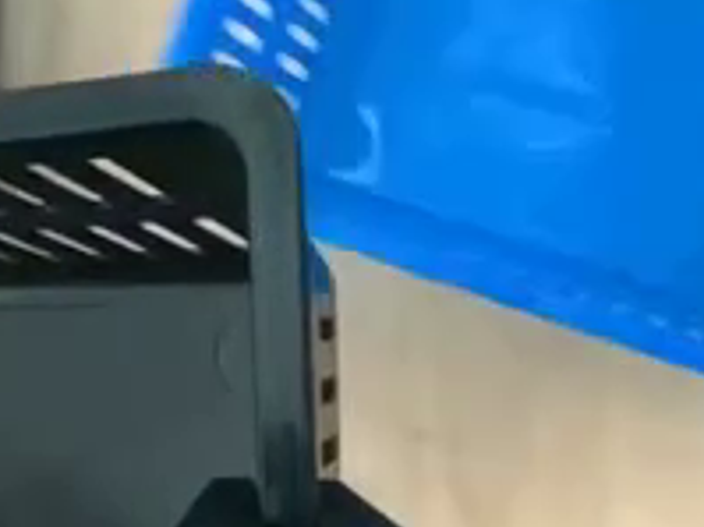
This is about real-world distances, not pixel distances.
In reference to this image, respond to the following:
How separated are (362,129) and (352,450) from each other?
0.076 meters

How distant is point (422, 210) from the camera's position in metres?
0.269

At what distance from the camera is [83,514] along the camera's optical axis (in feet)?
0.488

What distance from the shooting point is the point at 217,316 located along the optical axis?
147mm

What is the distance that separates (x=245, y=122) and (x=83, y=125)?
14 mm

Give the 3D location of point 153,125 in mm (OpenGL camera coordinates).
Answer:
(-17, 11, -95)

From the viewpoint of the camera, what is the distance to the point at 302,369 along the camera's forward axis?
91 millimetres

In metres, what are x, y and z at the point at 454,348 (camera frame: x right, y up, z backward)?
(0.022, -0.020, -0.269)

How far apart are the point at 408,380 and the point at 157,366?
0.425ft

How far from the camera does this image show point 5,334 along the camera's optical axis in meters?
0.153

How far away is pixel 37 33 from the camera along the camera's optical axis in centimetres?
29.8

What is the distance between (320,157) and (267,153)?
0.606ft

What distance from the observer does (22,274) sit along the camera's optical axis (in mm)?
147

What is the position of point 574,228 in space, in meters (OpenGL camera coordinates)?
(0.048, 0.007, -0.264)

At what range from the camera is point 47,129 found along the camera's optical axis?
97 millimetres

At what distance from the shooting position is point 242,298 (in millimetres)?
147

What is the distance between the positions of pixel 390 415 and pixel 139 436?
0.425ft
